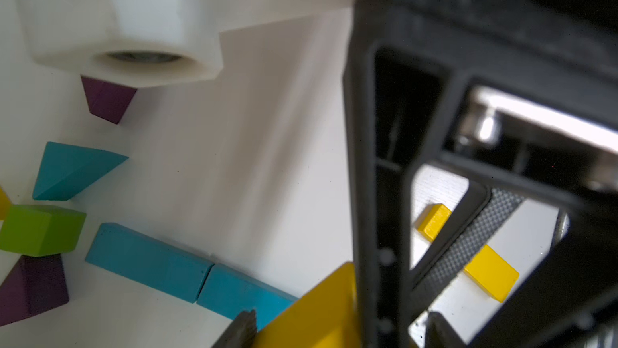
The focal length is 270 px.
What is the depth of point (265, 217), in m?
0.234
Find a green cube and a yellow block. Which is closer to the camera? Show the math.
Green cube: pixel (39, 229), depth ≈ 19.1 cm
Yellow block: pixel (489, 269), depth ≈ 23.1 cm
Depths: 19.1 < 23.1
Closer to the camera: green cube
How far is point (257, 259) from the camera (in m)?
0.230
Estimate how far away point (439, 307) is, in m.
0.239
